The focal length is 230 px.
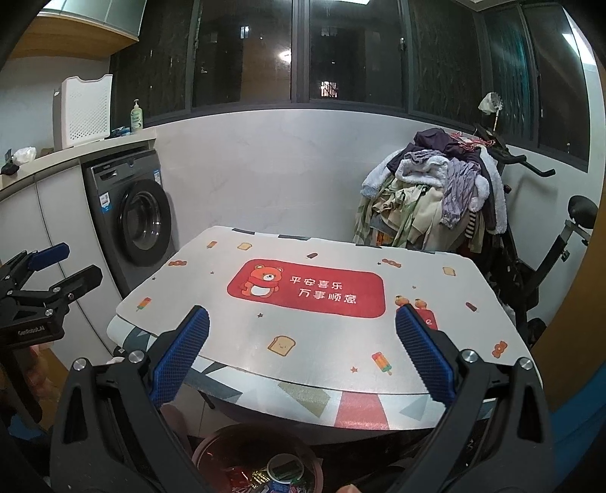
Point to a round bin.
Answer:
(227, 448)

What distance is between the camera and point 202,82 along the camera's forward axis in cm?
117.4

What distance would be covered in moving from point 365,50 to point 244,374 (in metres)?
1.769

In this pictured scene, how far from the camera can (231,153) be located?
124.7 centimetres

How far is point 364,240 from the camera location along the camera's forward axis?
132.7 cm

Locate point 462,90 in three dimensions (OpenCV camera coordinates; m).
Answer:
(1.243, -1.192, 1.204)

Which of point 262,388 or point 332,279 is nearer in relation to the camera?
point 262,388

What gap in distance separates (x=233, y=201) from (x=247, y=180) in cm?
16.4

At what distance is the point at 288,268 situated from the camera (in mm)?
636

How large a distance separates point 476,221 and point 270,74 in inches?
55.77

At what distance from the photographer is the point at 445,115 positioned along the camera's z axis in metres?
1.325

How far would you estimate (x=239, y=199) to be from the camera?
137.8cm

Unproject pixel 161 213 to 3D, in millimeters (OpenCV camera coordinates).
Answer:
(-856, -181, 1216)

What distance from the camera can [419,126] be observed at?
118.0 cm

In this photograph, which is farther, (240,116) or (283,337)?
(240,116)

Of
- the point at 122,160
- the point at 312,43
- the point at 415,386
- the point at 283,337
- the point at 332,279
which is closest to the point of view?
the point at 415,386

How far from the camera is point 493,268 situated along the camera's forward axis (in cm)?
99.8

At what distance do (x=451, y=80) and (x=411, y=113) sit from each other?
56.8 cm
